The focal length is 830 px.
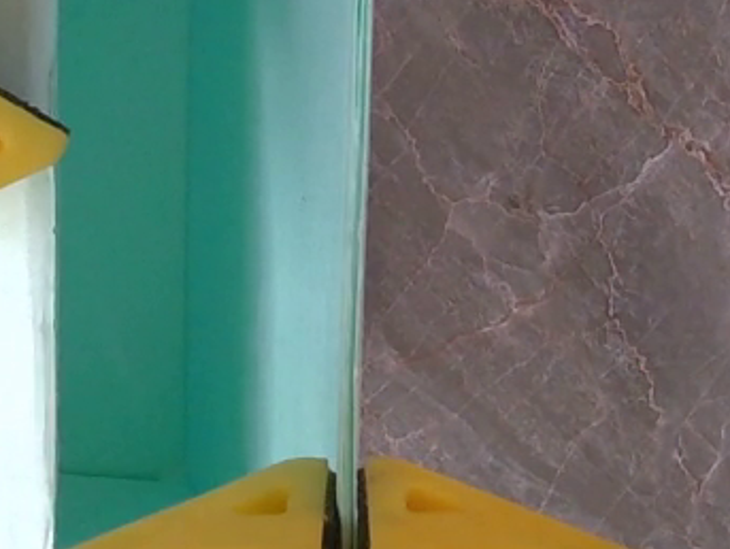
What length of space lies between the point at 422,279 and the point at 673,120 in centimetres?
7.7

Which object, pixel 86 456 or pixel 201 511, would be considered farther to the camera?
pixel 86 456

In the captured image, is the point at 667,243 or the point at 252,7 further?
the point at 667,243

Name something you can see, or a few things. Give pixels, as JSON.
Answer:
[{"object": "paper box", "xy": [264, 107]}]

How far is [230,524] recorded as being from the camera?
0.076 metres

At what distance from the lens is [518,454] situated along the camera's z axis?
0.228 metres

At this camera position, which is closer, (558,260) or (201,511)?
(201,511)

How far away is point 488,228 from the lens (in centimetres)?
21.5

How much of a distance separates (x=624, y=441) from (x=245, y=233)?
128mm

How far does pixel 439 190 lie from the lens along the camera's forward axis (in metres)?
0.212

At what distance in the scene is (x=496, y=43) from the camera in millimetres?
205

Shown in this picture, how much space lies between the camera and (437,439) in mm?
225

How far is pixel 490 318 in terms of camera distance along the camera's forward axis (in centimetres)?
22.0

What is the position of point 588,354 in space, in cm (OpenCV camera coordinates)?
(5.9, 2.1, 22.4)

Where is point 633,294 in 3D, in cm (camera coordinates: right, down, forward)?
(7.1, 0.5, 22.2)

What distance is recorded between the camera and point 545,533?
0.075 m

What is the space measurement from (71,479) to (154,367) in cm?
3.5

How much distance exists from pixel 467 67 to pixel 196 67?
6.7 cm
